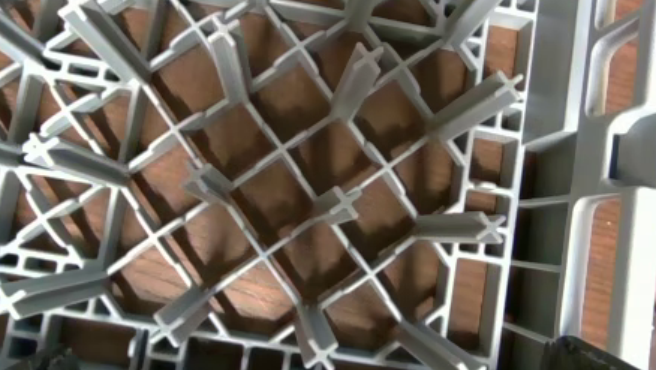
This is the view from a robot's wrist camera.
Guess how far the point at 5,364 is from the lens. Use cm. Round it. Approximately 22 centimeters.
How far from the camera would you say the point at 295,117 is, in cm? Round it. The point at 295,117 sits about 27 centimeters away.
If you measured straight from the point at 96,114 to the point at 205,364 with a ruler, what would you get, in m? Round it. Approximately 0.14 meters.
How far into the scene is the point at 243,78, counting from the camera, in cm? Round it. 22 centimeters, roughly.
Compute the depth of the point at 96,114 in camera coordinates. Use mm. The point at 96,114 sits about 254 millimeters away.
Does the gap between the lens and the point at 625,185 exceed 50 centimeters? No
